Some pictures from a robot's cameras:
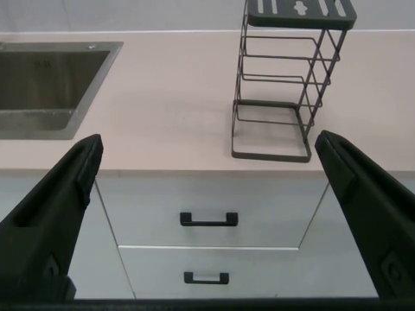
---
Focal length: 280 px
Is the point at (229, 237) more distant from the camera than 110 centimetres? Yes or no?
No.

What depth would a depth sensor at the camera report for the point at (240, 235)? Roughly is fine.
55 centimetres.

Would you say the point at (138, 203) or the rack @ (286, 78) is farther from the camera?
The rack @ (286, 78).

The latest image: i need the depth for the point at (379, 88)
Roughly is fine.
61 centimetres.

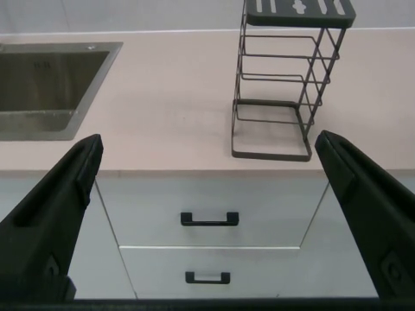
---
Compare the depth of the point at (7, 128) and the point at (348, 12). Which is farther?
The point at (7, 128).

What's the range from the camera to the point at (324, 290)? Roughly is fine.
73 centimetres.

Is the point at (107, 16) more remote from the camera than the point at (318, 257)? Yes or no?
Yes.

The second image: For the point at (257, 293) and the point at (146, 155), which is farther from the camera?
The point at (257, 293).

